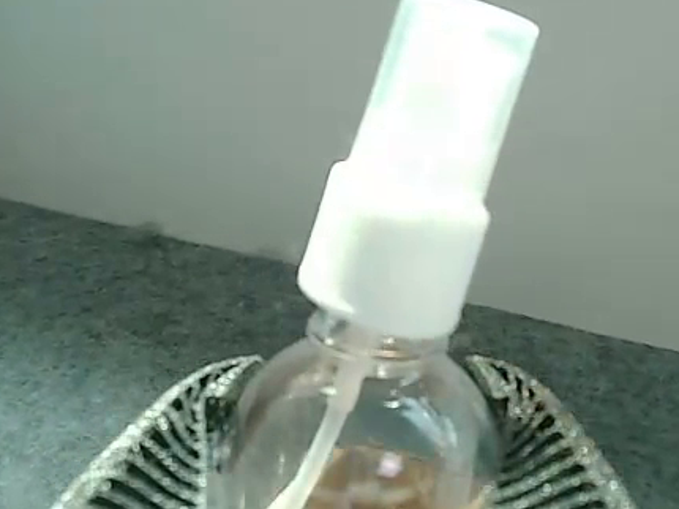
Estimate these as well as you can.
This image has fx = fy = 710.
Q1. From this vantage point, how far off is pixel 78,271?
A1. 32 centimetres

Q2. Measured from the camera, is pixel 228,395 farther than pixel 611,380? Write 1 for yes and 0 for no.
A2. 0

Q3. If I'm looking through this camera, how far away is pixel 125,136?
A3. 33 centimetres

